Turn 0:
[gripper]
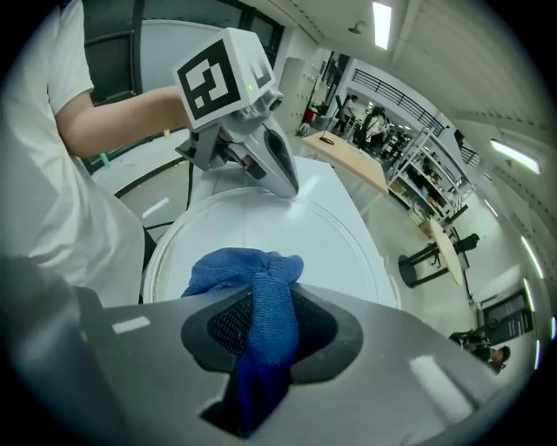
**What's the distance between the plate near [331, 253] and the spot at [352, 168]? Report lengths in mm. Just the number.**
1239

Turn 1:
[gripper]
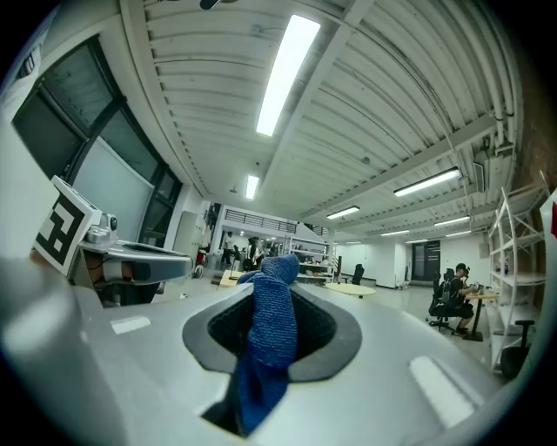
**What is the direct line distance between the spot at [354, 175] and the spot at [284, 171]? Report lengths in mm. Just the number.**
1377

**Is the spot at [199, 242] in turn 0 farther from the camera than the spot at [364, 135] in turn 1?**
no

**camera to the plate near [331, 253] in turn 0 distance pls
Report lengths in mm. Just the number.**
169

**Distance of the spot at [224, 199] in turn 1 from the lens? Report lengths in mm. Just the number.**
4342

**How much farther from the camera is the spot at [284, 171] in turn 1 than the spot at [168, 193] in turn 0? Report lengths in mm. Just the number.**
1270

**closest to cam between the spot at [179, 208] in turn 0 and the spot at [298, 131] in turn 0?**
spot at [179, 208] in turn 0

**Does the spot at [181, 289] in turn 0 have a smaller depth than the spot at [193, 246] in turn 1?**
yes

